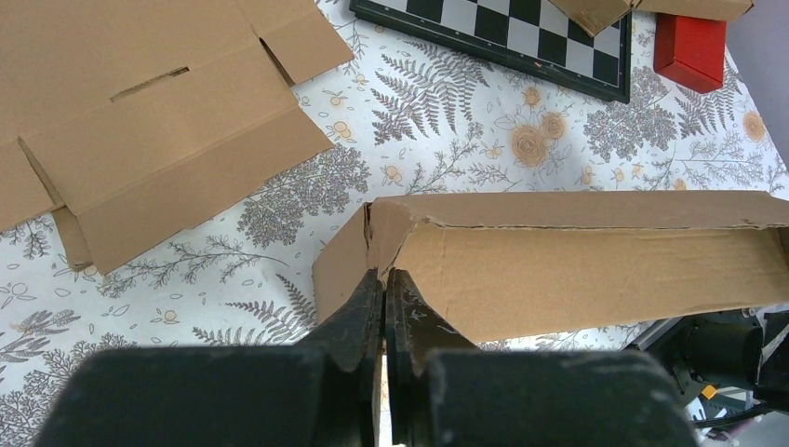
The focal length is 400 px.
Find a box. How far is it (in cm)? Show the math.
Pixel: (529, 263)
Opposite edges: (549, 193), (553, 331)
Span in the image = √((553 − 549)² + (331 − 193)²) = 138 px
Real span ≈ 6.5 cm
Depth = focal length × real span / span in the image = 400 × 6.5 / 138 = 18.8 cm
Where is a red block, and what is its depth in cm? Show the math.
Pixel: (691, 37)
Opposite edges: (655, 50), (724, 57)
Span in the image = √((724 − 655)² + (57 − 50)²) = 69 px
Real span ≈ 8.9 cm
Depth = focal length × real span / span in the image = 400 × 8.9 / 69 = 51.6 cm
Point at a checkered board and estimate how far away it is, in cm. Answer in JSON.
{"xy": [516, 33], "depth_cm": 40.2}
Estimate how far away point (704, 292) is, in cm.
21.5
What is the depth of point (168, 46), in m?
0.31
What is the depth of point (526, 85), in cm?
42.2
